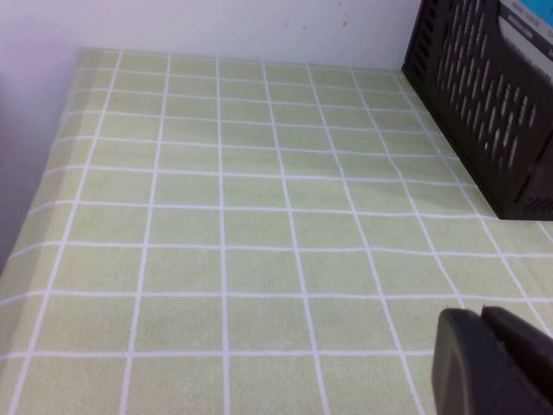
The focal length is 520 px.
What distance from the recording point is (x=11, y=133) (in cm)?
58.8

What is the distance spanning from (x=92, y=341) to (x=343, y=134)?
28.7 cm

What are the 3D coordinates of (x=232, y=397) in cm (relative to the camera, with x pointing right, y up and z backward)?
(-2.2, -9.0, -25.7)

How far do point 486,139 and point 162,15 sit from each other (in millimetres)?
332

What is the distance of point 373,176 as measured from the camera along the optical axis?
0.42 metres

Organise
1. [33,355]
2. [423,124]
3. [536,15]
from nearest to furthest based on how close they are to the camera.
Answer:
[33,355], [536,15], [423,124]

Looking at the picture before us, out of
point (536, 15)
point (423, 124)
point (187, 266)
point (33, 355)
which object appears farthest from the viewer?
point (423, 124)

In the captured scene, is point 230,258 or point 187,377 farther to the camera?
point 230,258

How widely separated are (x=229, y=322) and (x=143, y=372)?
0.05 metres

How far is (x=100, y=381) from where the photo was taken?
255mm

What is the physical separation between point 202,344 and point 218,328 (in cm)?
1.3

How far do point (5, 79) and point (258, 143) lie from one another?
29.6 centimetres

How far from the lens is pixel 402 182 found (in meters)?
0.42

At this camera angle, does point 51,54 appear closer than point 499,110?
No

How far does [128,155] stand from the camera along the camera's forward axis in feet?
1.32

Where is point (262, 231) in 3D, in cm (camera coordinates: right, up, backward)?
(-1.1, -1.2, -35.5)

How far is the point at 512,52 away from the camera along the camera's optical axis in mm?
399

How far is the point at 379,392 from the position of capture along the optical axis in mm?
271

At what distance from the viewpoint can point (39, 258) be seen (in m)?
0.31

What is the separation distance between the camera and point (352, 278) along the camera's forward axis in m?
0.33

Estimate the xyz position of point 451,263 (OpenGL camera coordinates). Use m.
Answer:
(0.117, -0.034, -0.356)

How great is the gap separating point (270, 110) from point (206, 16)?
5.20 inches

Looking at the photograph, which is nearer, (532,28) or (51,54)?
(532,28)
